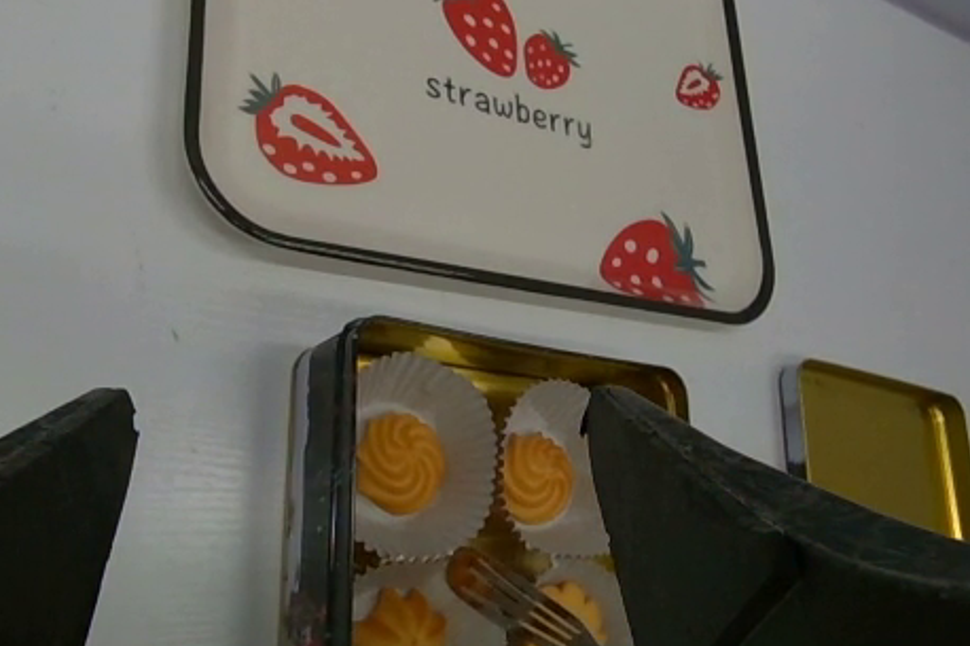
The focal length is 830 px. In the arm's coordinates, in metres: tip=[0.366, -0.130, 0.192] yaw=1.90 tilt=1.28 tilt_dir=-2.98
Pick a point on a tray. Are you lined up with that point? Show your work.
Tray: pixel (397, 15)
Where the gripper would land if lowered vertically: (136, 507)
Gap right in the picture ≈ 0.099 m
Gap up in the picture ≈ 0.244 m
Picture right, in the arm's axes = (cos(yaw), sin(yaw)) = (cos(1.90), sin(1.90)) = (-0.323, 0.946)
Picture up, in the arm's axes = (-sin(yaw), cos(yaw)) = (-0.946, -0.323)
Move = gap right × picture right + gap up × picture up = 0.099 × (-0.323, 0.946) + 0.244 × (-0.946, -0.323) = (-0.263, 0.015) m
Target = tip + move = (0.366, -0.130) + (-0.263, 0.015) = (0.103, -0.115) m
Distance to move = √((-0.263)² + 0.015²) = 0.263 m
Lined up (within 0.02 m)? 0.263 ≥ 0.02, so no
